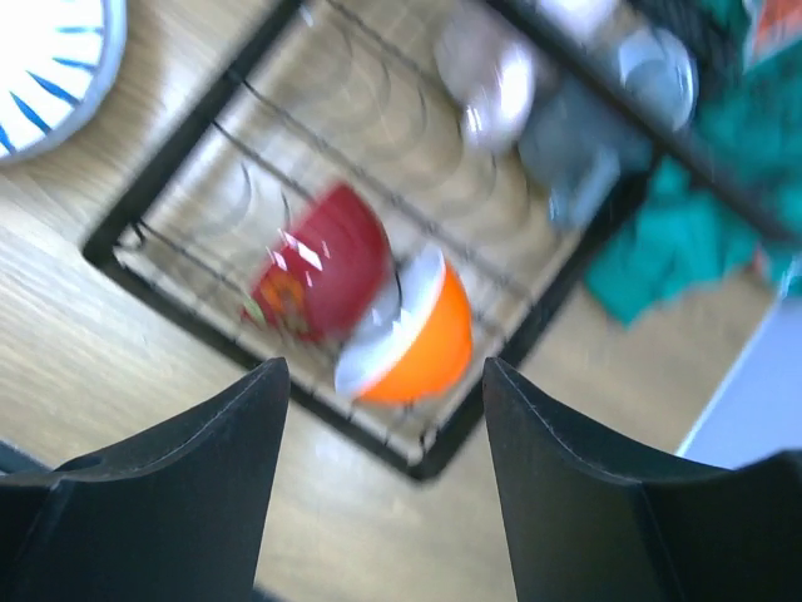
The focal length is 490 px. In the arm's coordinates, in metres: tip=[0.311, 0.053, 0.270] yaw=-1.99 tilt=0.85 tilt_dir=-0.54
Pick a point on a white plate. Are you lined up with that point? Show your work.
White plate: pixel (63, 47)
Where the gripper would land, going straight down: (360, 326)
Error right in the picture ≈ -0.194 m
Error up in the picture ≈ 0.189 m
Picture right, in the arm's axes = (cos(yaw), sin(yaw)) = (cos(-1.99), sin(-1.99)) = (-0.407, -0.913)
Picture up, in the arm's axes = (-sin(yaw), cos(yaw)) = (0.913, -0.407)
Move = error right * picture right + error up * picture up = -0.194 * (-0.407, -0.913) + 0.189 * (0.913, -0.407) = (0.252, 0.100) m
Goal = tip + move = (0.311, 0.053) + (0.252, 0.100) = (0.563, 0.153) m
Length of the move = sqrt(0.252^2 + 0.100^2) = 0.271 m
Lined up (within 0.02 m)? 0.271 >= 0.02, so no
